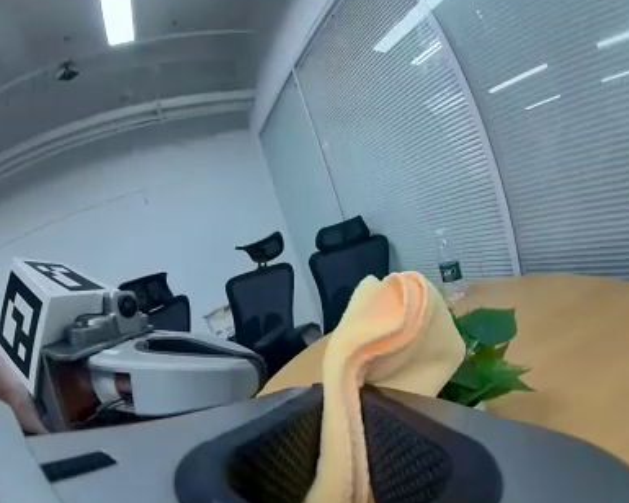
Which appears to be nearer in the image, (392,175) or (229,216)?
(392,175)

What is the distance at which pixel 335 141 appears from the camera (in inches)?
61.51

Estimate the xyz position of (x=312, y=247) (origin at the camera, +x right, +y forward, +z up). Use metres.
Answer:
(-0.016, 2.320, 0.039)

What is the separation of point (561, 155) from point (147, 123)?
10.074ft

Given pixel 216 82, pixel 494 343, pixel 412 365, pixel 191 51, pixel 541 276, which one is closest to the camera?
pixel 412 365

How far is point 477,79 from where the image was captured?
27.67 inches

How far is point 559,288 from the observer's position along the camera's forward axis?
1.570 feet

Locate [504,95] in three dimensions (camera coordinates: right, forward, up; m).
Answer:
(0.652, 0.646, 0.566)

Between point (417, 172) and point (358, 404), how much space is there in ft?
3.934

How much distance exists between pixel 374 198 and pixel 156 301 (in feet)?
4.369

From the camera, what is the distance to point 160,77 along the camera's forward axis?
2.195m

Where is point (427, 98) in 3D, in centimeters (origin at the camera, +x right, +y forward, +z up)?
(47.7, 92.0, 67.7)

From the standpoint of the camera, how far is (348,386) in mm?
95

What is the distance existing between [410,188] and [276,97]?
1608mm

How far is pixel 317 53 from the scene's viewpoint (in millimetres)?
1427

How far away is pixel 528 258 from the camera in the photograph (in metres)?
0.731

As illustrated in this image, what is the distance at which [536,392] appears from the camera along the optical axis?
0.249m

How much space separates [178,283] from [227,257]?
0.572 m

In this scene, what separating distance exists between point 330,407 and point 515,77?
1066 millimetres

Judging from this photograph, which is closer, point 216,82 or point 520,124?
point 520,124

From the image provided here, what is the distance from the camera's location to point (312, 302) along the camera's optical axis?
2.677 metres

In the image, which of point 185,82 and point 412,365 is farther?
point 185,82

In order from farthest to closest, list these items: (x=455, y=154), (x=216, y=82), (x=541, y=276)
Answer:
(x=216, y=82), (x=455, y=154), (x=541, y=276)
